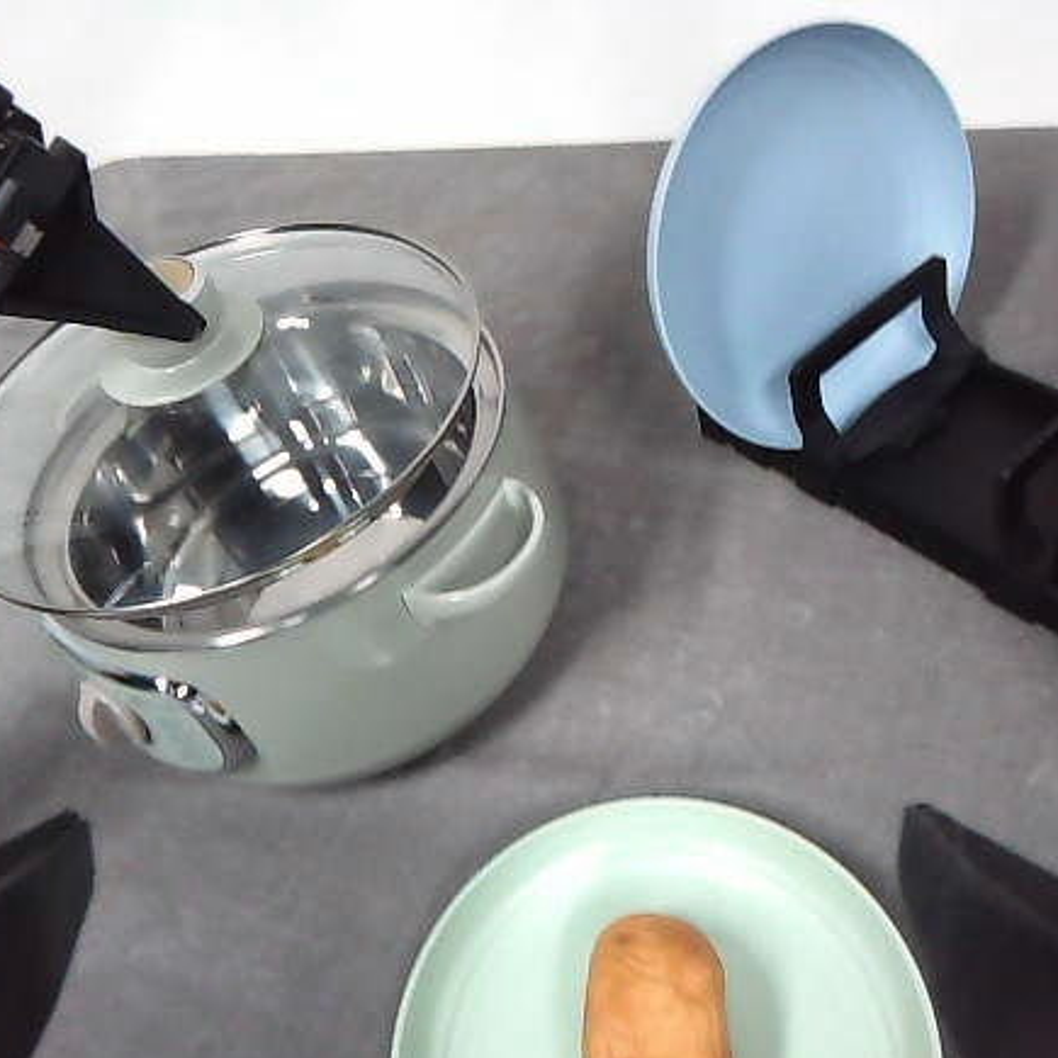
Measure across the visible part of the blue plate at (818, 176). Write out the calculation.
Physical span ≈ 18.8 cm
Edge pixels: (667, 347), (944, 95)
Apparent span = sqrt((944 - 667)^2 + (347 - 95)^2) = 374 px
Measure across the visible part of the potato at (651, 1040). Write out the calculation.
Physical span ≈ 4.9 cm
Edge pixels: (584, 1040), (728, 1040)
Apparent span = 728 - 584 = 144 px
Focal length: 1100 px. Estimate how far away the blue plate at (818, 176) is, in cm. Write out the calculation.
Distance from the camera = focal length * physical span / apparent span = 1100 * 18.8 / 374 = 55.3 cm
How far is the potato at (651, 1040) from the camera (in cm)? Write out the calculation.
Distance from the camera = focal length * physical span / apparent span = 1100 * 4.9 / 144 = 37.4 cm
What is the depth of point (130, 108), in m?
1.022
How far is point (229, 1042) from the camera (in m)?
0.474
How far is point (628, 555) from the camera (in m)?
0.581
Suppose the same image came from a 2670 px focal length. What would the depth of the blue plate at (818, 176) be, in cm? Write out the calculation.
Distance from the camera = focal length * physical span / apparent span = 2670 * 18.8 / 374 = 134.2 cm
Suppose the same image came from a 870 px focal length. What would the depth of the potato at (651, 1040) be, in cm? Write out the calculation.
Distance from the camera = focal length * physical span / apparent span = 870 * 4.9 / 144 = 29.6 cm
